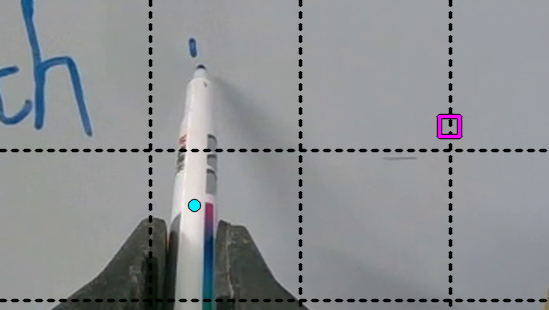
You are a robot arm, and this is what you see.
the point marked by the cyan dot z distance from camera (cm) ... 14.8
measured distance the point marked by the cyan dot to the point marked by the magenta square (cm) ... 11.9
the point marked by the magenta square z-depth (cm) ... 23.7
